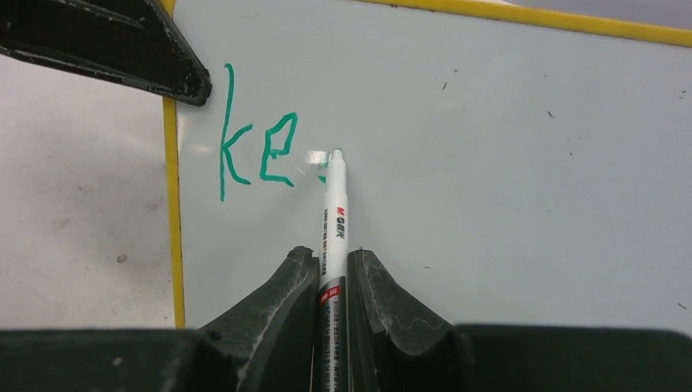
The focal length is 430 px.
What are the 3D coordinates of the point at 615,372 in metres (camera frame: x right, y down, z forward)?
(0.019, 0.013, 0.030)

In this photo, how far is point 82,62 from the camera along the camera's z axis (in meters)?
0.167

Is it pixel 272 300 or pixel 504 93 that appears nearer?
pixel 272 300

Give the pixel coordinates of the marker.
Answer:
(333, 225)

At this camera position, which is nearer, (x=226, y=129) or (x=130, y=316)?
(x=226, y=129)

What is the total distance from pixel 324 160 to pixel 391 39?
5.9 cm

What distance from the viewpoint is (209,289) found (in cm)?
23.0

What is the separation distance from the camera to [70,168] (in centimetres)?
34.7

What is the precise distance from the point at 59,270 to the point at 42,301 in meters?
0.023

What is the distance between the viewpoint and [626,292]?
20.7 centimetres

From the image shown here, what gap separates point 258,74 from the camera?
18.3 centimetres

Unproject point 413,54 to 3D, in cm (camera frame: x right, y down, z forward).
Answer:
(2.8, -5.8, 17.5)

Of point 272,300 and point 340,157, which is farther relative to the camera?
point 340,157

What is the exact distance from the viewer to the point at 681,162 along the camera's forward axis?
182 mm

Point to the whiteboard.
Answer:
(517, 147)

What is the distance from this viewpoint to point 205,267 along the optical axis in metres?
0.225

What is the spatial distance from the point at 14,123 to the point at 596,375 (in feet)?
1.528

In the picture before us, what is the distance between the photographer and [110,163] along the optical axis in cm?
35.3

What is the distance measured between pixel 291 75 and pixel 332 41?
0.074 feet
